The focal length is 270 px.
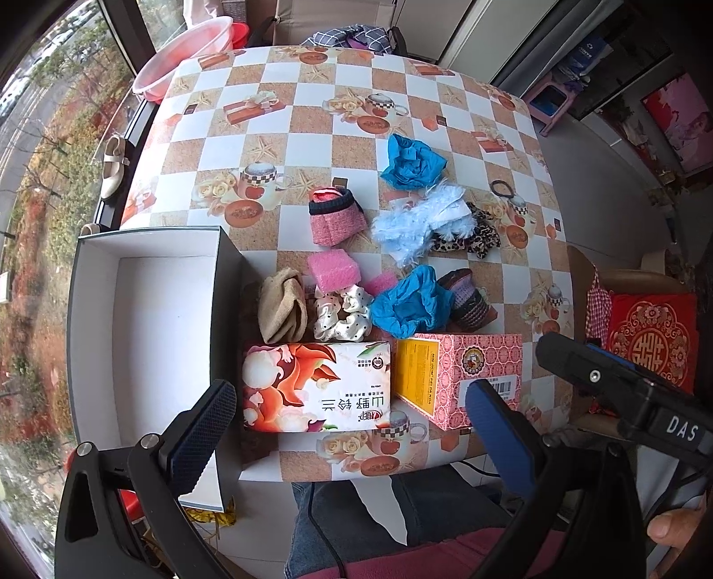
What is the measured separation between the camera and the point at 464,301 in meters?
0.313

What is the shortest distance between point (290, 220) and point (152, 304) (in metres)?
0.214

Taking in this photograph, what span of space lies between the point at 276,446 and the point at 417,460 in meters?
0.189

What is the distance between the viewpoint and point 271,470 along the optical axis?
0.296 m

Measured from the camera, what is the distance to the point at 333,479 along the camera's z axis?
307mm

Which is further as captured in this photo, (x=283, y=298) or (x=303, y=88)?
(x=303, y=88)

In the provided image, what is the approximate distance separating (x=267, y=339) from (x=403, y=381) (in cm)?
14.9

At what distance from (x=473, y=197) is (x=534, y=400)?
35.0 cm

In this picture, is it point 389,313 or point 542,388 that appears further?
point 542,388

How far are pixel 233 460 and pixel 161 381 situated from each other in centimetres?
13.9

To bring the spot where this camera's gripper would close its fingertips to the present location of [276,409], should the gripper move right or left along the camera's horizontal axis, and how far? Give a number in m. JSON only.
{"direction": "left", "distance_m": 0.072}

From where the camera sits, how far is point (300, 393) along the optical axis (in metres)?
0.252

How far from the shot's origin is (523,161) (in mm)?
411

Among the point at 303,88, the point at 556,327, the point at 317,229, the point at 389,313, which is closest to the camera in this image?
the point at 389,313

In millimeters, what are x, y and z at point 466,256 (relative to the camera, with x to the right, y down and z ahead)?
(169, -69, 366)

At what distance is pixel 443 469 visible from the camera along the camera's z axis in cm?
45.2

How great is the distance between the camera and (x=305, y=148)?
13.55 inches

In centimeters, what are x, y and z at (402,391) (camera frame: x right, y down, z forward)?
(5.8, 9.6, 28.6)

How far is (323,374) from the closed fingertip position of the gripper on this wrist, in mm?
135

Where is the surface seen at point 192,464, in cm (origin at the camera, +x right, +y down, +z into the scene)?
(-5.4, 5.5, 7.1)

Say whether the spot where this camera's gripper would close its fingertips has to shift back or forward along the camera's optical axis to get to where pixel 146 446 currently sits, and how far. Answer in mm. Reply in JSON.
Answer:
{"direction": "back", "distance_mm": 70}

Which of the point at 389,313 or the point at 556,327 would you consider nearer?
the point at 389,313

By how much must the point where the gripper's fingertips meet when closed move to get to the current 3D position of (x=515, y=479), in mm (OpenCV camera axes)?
(54, 22, -68)

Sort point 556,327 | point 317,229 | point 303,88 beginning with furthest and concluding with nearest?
point 556,327
point 303,88
point 317,229

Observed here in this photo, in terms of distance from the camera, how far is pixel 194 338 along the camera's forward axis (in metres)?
0.297

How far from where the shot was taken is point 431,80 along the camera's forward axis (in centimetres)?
38.6

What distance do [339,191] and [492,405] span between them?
0.295 metres
